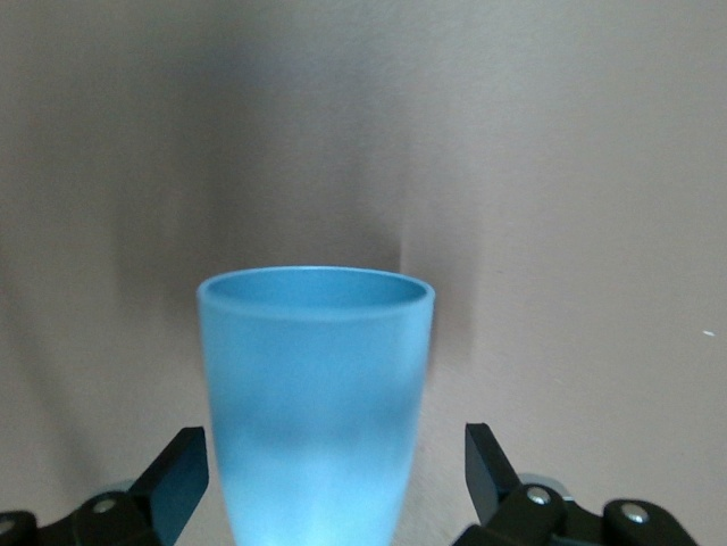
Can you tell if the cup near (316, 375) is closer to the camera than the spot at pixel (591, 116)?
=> yes
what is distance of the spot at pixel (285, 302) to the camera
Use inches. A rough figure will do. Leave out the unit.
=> 7
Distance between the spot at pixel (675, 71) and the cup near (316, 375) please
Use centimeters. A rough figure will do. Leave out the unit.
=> 21
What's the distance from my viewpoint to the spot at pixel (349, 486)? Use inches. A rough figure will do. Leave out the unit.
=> 5
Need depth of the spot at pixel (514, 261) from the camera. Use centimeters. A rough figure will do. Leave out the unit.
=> 20
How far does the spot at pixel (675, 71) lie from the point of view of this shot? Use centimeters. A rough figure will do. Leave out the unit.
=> 20
